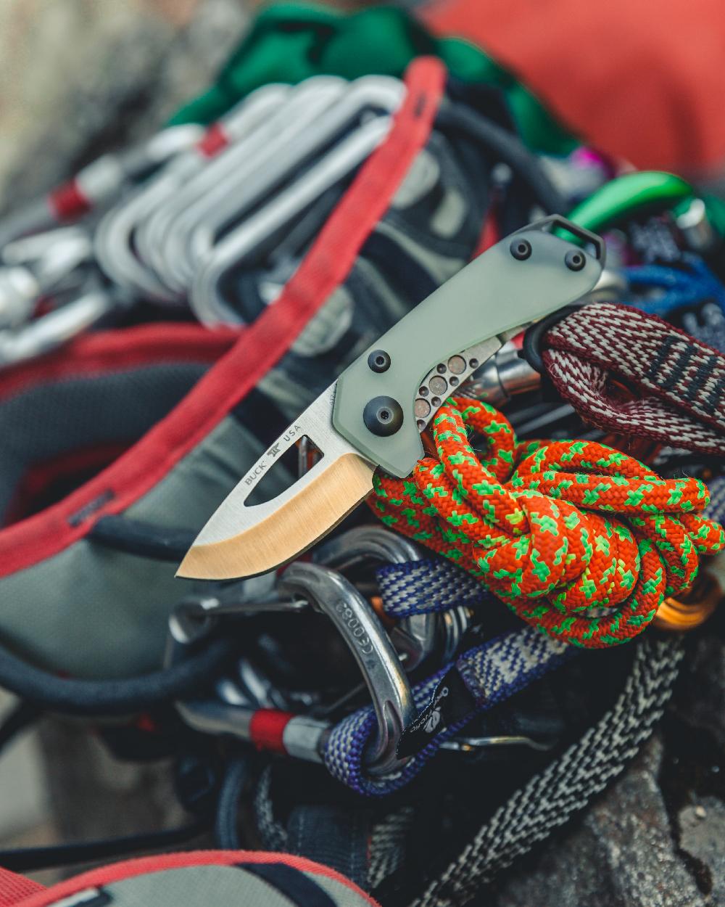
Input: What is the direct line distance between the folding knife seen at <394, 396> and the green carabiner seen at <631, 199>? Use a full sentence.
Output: The distance separating the folding knife seen at <394, 396> and the green carabiner seen at <631, 199> is roughly 12.2 cm.
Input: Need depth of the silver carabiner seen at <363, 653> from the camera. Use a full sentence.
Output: The distance from the camera to the silver carabiner seen at <363, 653> is 28.6 cm.
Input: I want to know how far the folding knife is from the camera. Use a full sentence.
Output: From where the picture was taken, the folding knife is about 28.1 cm away.
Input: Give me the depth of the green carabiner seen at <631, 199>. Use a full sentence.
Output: The green carabiner seen at <631, 199> has a depth from the camera of 35.7 cm.
